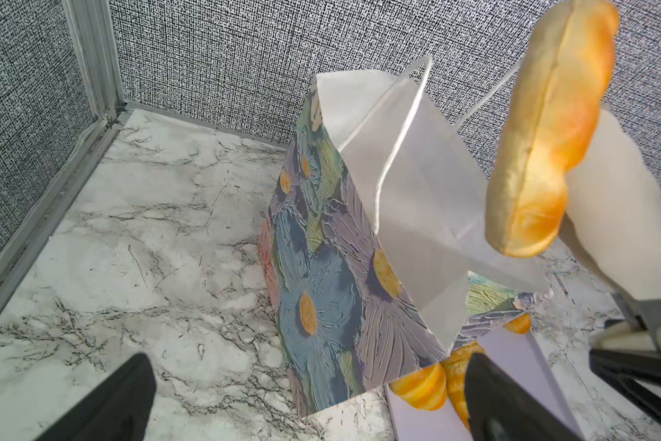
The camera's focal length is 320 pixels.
**How far ahead along the tool axis is the lilac tray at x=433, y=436 from the TCP?
[A] 7.9 cm
[B] 14.9 cm**
[B]

**The tall floral-printed paper bag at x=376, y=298: still ahead of the fingertips after they advance 5 cm in the direction they face?
[A] No
[B] Yes**
[B]

**Is the tall floral-printed paper bag found on the right side of the jaws from the camera's view?
[A] Yes
[B] No**
[A]

**In the wrist-mounted camera's picture, how far above or below the tool's aim does the lilac tray appear?
[A] down 32.2 cm
[B] up 32.2 cm**
[A]

